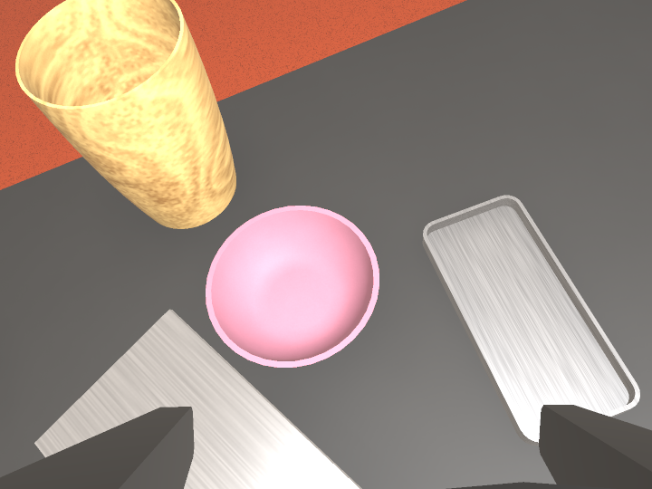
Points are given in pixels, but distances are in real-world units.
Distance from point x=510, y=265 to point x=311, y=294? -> 0.11 m
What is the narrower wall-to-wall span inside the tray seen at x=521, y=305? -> 0.05 m
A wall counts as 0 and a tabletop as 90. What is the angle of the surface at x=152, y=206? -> 7 degrees
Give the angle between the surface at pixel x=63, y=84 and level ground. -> 89 degrees
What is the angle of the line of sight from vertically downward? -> 29 degrees
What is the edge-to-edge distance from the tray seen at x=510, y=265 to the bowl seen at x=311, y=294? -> 0.03 m
